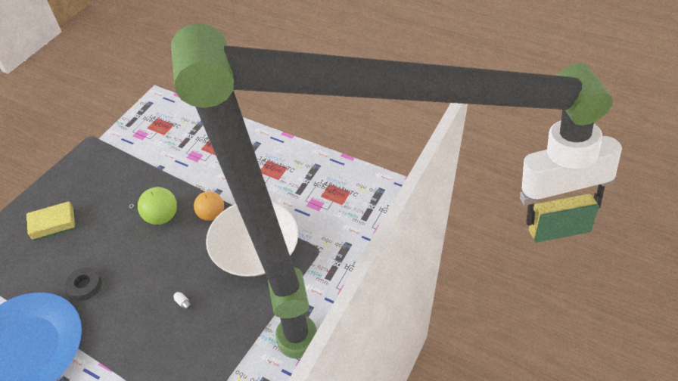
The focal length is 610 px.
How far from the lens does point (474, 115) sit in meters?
2.612

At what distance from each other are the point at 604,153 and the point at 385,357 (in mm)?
673

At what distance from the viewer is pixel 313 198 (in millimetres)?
1381

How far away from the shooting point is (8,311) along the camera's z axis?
121.0 cm

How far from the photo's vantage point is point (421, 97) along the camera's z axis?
736 millimetres

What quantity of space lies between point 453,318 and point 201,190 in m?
1.020

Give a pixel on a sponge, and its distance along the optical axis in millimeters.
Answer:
(564, 218), 1014 millimeters

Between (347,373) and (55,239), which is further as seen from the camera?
(55,239)

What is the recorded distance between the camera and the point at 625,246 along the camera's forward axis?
2170 mm

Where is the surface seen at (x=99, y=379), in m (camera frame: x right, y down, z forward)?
(-0.443, 0.351, 1.129)

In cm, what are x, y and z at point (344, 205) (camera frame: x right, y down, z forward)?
(1.3, 3.3, 136.6)

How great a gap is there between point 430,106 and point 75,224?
1.689 meters

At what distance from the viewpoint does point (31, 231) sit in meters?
1.309

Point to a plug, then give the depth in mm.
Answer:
(182,301), 1202 mm

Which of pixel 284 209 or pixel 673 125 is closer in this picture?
pixel 284 209

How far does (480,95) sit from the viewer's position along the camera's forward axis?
0.764 m

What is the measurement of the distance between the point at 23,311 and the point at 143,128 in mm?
534

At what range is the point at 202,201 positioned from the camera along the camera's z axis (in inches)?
51.54

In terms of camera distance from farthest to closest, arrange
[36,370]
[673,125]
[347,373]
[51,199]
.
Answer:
[673,125]
[51,199]
[36,370]
[347,373]
